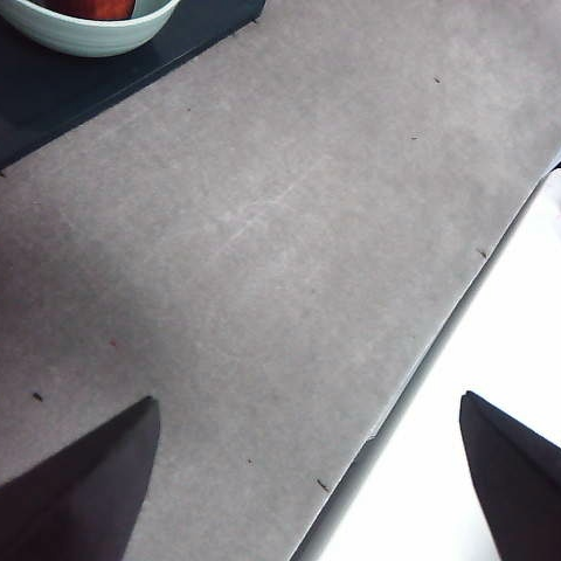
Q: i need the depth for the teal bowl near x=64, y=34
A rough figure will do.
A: About 11 inches from the camera.
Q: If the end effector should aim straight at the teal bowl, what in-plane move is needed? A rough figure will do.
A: 5 inches to the left and 4 inches up in the tool frame.
